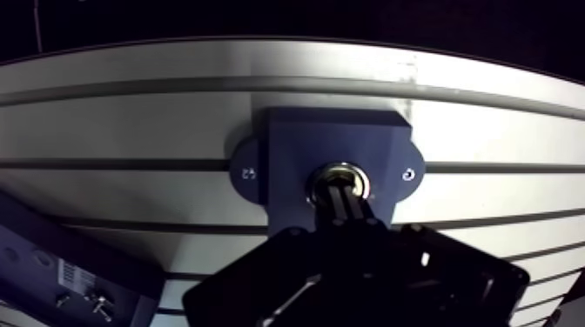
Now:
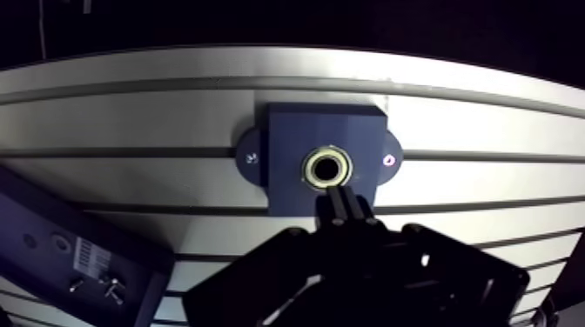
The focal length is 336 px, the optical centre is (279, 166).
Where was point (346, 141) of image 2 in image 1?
[362, 154]
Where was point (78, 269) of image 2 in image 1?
[63, 284]
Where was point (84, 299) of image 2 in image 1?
[72, 315]
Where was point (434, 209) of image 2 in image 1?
[453, 225]
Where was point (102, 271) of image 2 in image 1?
[88, 288]
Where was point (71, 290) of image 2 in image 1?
[58, 305]
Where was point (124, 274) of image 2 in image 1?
[112, 291]
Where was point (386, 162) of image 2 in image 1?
[406, 176]
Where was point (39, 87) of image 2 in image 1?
[10, 90]
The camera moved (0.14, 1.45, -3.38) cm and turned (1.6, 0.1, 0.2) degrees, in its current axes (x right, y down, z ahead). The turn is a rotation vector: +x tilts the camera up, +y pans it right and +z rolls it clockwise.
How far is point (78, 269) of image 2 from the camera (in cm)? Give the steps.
Match in image 1: (63, 284)
Lens distortion: too large to triangulate
Depth ≈ 27.4 cm
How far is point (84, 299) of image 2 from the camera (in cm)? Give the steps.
Match in image 1: (72, 315)
Lens distortion: too large to triangulate
Depth ≈ 29.2 cm
